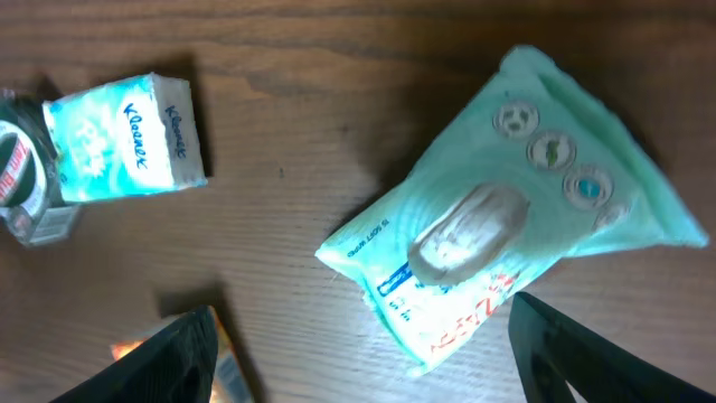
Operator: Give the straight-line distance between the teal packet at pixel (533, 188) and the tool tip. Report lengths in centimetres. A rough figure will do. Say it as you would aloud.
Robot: seven centimetres
